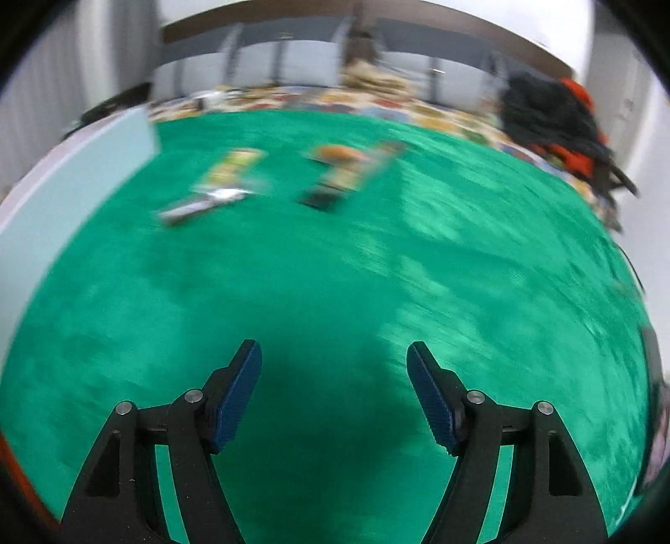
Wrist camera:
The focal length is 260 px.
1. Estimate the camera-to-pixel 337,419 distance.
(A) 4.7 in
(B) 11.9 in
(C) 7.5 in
A
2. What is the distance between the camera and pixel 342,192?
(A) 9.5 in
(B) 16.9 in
A
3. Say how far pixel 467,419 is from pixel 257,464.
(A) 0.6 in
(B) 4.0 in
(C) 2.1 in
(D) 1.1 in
B
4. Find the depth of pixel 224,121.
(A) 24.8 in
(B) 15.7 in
B
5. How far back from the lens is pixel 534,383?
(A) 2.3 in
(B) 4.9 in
B
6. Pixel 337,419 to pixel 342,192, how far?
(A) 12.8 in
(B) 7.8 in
B
